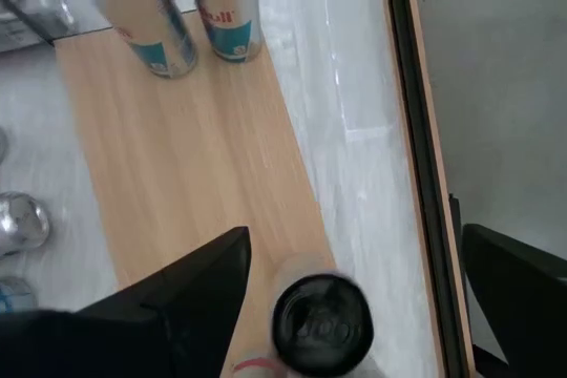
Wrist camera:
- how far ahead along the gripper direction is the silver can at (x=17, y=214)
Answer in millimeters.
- The silver can at (x=17, y=214): 176 millimeters.
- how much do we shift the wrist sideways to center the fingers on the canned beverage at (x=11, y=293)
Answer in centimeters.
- Close to 28.4 centimeters left.
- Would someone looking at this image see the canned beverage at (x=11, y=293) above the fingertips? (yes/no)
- No.
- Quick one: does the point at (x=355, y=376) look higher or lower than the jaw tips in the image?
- The point at (x=355, y=376) is lower in the image.
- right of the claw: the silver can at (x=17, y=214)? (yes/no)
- no
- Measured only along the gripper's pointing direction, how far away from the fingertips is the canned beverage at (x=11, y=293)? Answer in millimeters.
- 149 millimeters along the approach axis.
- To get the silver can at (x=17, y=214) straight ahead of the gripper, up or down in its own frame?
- You'd move down.
